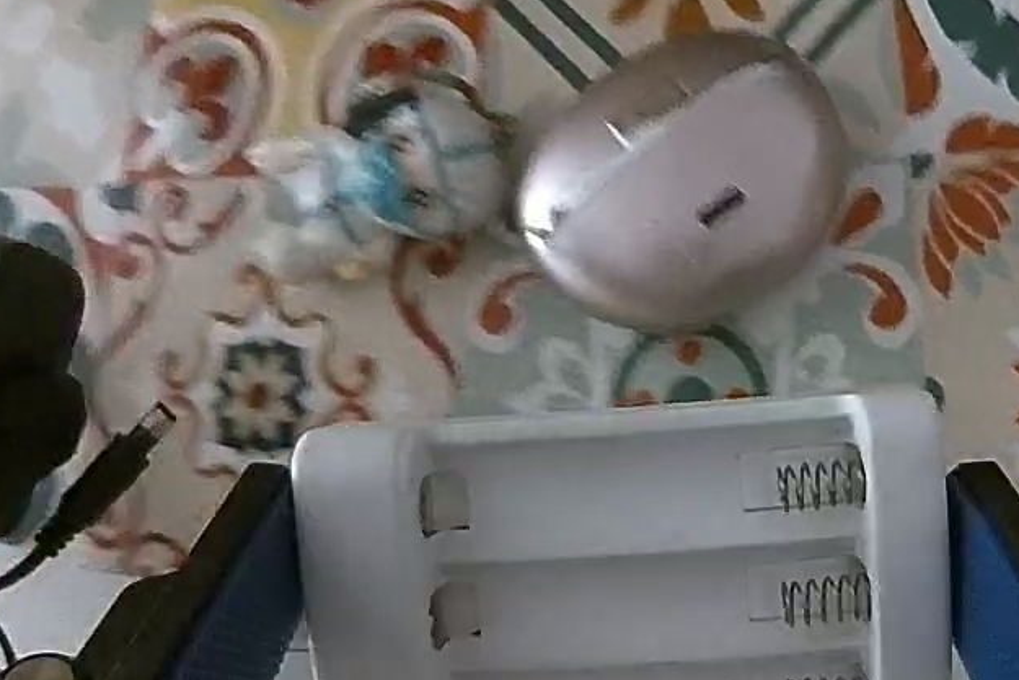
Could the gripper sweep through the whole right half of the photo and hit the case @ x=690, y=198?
Yes.
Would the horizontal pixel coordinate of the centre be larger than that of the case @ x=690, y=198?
No.
